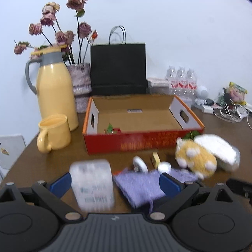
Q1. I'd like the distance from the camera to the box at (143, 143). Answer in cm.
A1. 37.0 centimeters.

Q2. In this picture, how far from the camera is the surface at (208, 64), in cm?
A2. 73.3 centimeters.

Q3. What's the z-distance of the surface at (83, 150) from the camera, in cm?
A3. 39.1 centimeters.

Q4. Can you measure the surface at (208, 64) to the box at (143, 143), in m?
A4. 0.739 meters.

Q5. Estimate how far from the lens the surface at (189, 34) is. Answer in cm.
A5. 65.9 centimeters.

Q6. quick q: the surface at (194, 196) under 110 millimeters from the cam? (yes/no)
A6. Yes.

